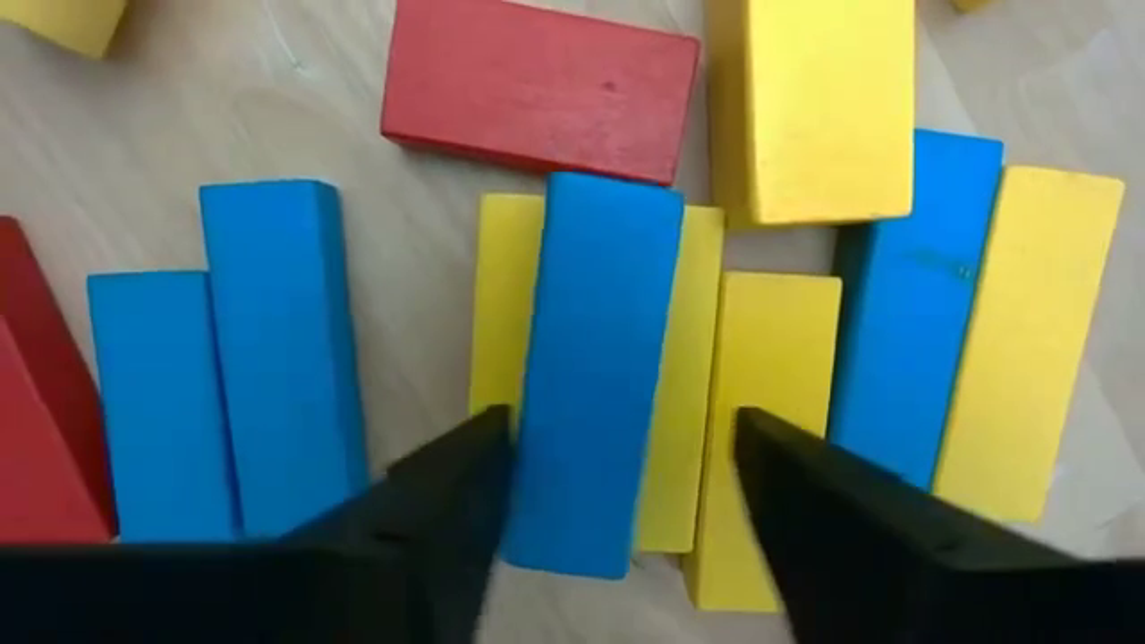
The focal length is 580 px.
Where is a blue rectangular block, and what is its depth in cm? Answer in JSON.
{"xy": [152, 328], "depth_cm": 12.2}
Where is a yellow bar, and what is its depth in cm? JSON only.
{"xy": [777, 306], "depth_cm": 12.2}
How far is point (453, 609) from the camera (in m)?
0.069
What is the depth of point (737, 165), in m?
0.112
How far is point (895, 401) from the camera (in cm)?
12.4
